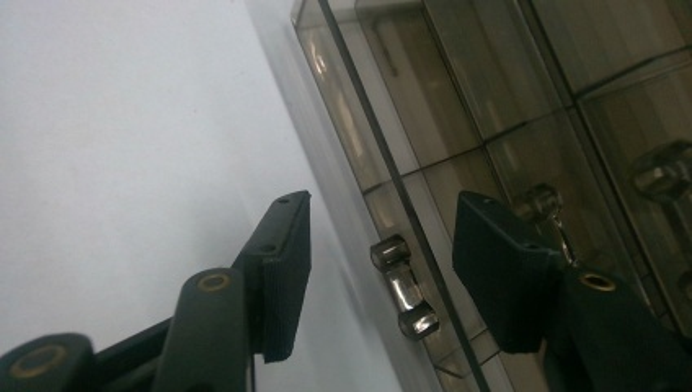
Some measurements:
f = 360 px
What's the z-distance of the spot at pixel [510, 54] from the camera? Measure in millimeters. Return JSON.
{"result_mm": 102}

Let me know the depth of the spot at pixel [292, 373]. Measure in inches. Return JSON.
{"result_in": 4.8}

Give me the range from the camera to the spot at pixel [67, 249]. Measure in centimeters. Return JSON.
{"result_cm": 10.5}

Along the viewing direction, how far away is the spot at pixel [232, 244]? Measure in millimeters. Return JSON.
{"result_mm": 122}

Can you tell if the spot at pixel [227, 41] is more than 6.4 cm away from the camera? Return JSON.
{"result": true}

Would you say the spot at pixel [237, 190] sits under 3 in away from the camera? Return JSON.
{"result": false}

